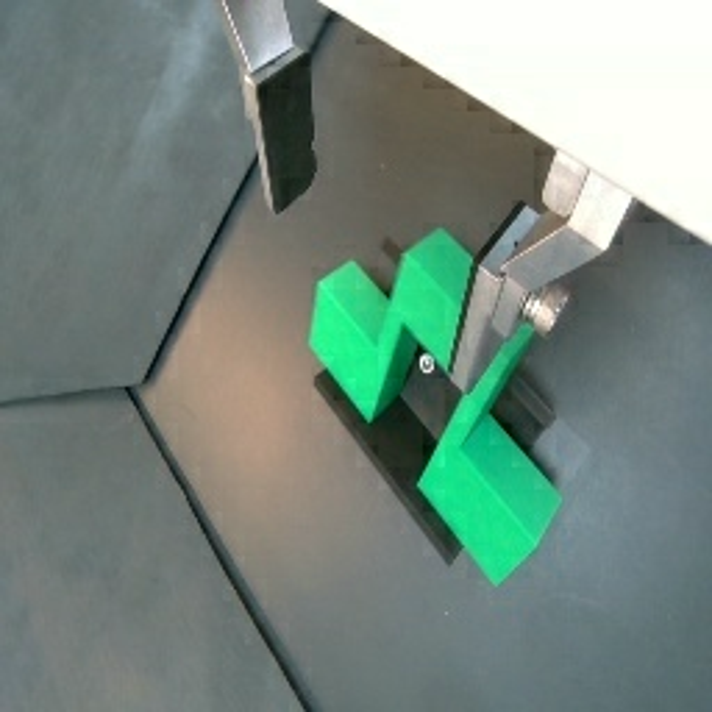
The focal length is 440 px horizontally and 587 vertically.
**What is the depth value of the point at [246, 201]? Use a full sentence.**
The z-distance from the camera to the point at [246, 201] is 36.7 centimeters.

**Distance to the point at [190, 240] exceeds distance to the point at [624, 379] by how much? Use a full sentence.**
The point at [190, 240] is more remote from the camera than the point at [624, 379] by 12.1 centimeters.

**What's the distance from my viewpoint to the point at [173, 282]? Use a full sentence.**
The estimated depth of the point at [173, 282] from the camera is 37.6 centimeters.

